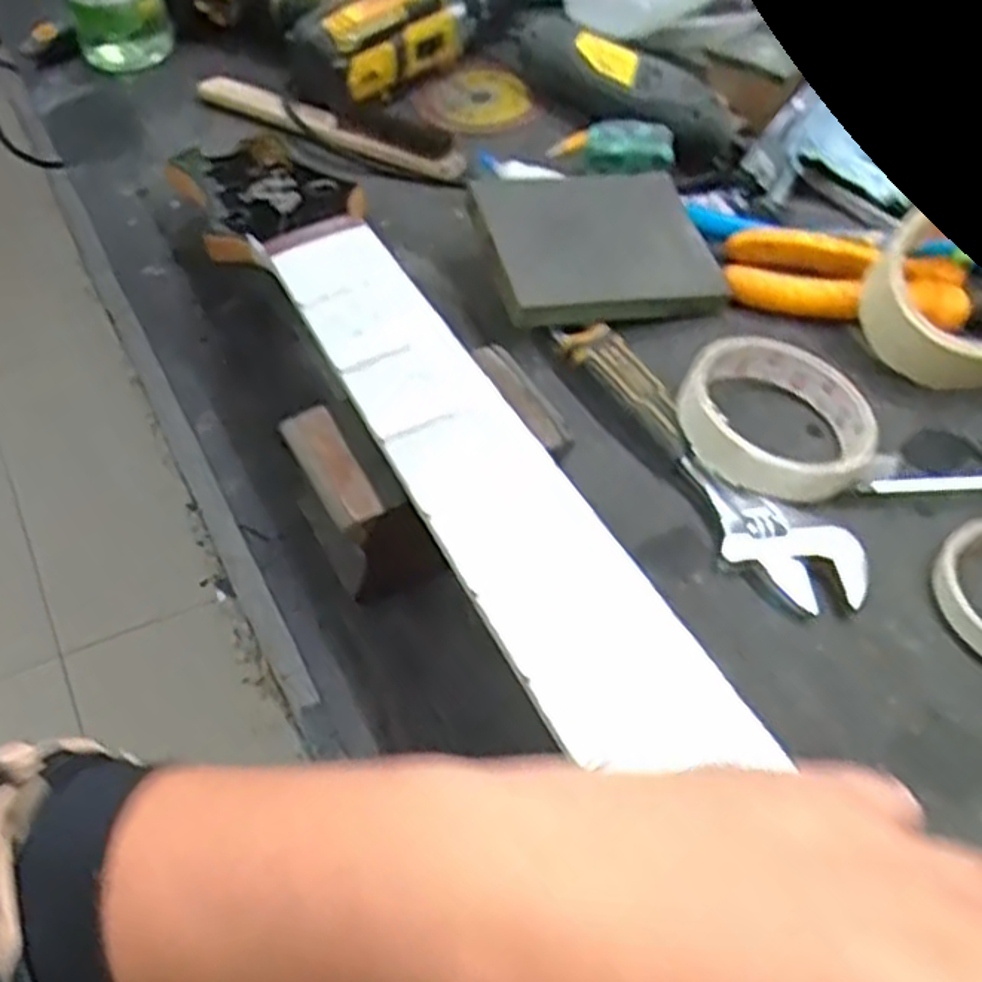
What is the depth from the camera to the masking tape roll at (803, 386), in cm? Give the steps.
Opposite edges: (678, 423), (877, 423)
True size parallel to the image plane ≈ 9.1 cm
Apparent size = 877 − 678 = 199 px
Focal length ≈ 950 px
Distance from the camera = focal length × true size ÷ apparent size = 950 × 9.1 ÷ 199 = 43.4 cm
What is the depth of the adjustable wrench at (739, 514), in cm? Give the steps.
Opposite edges: (554, 344), (863, 607)
True size parallel to the image plane ≈ 18.5 cm
Apparent size = √((863 − 554)² + (607 − 344)²) = 406 px
Distance from the camera = focal length × true size ÷ apparent size = 950 × 18.5 ÷ 406 = 43.3 cm
